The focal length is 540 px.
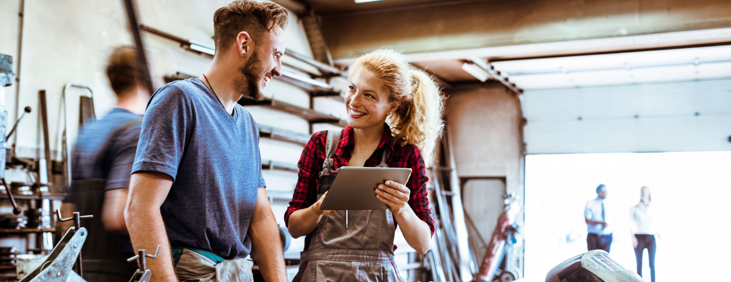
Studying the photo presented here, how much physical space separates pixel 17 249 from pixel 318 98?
3.58 meters

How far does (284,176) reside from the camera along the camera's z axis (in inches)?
222

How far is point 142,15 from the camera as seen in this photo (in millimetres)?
3949

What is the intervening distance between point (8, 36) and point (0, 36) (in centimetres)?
4

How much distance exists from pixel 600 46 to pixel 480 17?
1.24m

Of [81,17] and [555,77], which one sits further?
[555,77]

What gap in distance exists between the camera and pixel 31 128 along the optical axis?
3385mm

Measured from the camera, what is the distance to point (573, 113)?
891 centimetres

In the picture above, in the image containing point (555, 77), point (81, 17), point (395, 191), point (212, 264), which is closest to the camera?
point (212, 264)

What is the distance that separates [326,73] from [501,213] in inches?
175

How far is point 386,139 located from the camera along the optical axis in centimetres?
193

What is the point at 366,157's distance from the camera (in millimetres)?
1923

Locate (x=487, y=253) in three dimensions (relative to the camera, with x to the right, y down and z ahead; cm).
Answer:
(186, 171, 824)

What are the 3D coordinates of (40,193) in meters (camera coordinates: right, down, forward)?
(-1.98, 0.32, 3.29)

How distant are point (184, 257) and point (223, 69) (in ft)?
1.69

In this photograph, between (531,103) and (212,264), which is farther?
(531,103)

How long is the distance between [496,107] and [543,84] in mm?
937

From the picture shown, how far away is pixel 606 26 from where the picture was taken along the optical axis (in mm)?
5133

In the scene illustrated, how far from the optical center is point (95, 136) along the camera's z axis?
71.5 inches

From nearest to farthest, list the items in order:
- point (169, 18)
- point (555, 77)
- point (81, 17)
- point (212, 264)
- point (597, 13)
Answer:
point (212, 264)
point (81, 17)
point (169, 18)
point (597, 13)
point (555, 77)

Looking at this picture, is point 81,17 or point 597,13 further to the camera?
point 597,13

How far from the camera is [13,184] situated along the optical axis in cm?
321

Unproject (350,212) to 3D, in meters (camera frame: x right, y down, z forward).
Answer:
(-0.05, 0.24, 1.82)
